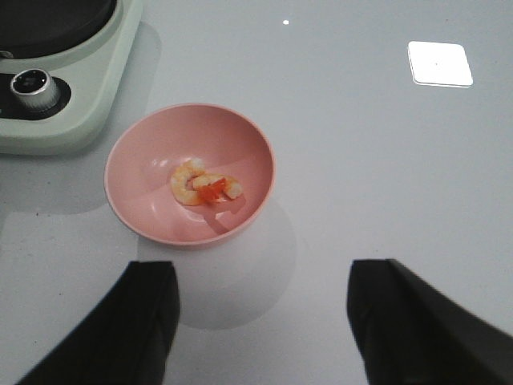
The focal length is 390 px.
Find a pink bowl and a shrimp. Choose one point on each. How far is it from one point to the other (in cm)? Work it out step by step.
Pink bowl: at (177, 134), depth ≈ 35.6 cm
Shrimp: at (193, 168), depth ≈ 35.7 cm
Difference in the image plane ≈ 3.3 cm
Depth difference = 35.7 - 35.6 = 0.1 cm
Straight-line distance = √(difference in the image plane² + depth difference²) = √(3.3² + 0.1²) = 3.3 cm
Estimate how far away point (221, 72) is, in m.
0.45
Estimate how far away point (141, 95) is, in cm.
43.1
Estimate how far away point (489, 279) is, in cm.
33.2
